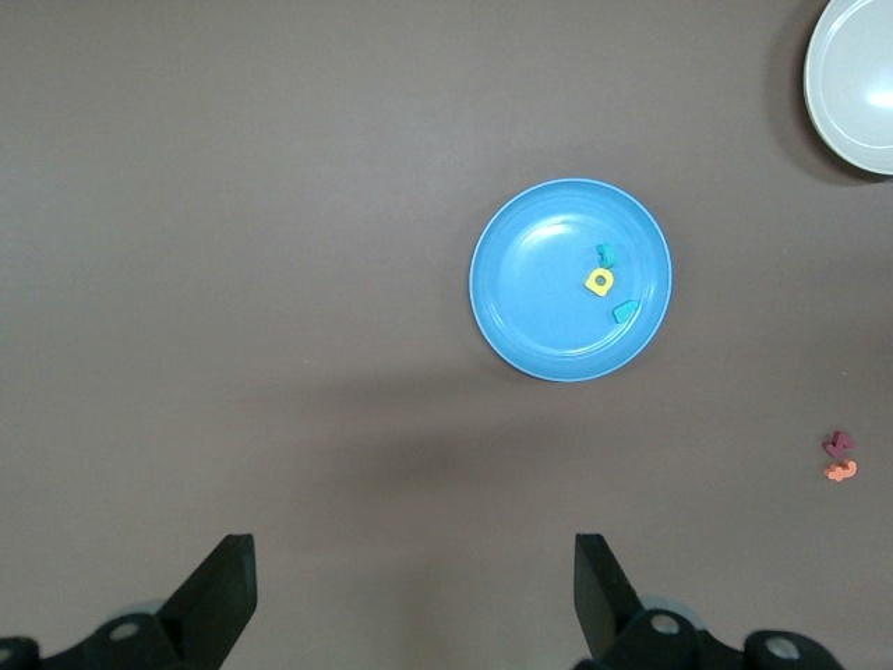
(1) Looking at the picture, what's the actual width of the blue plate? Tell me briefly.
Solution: About 195 millimeters across.
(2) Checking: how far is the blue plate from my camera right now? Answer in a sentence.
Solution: It's about 548 millimeters away.
